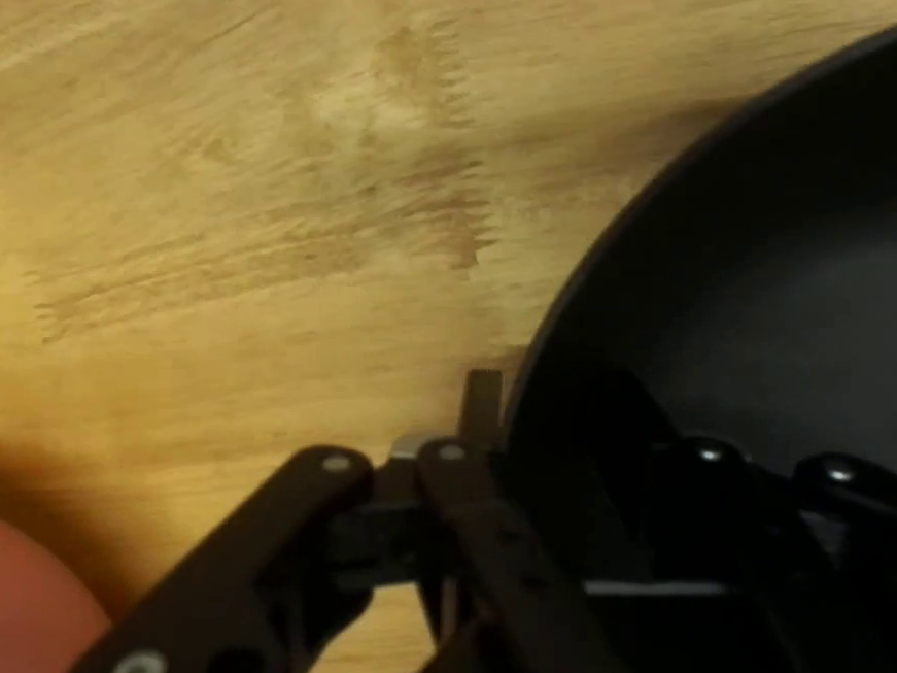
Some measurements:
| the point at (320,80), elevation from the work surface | 0.0 inches |
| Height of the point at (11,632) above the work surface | 2.1 inches |
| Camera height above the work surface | 7.3 inches |
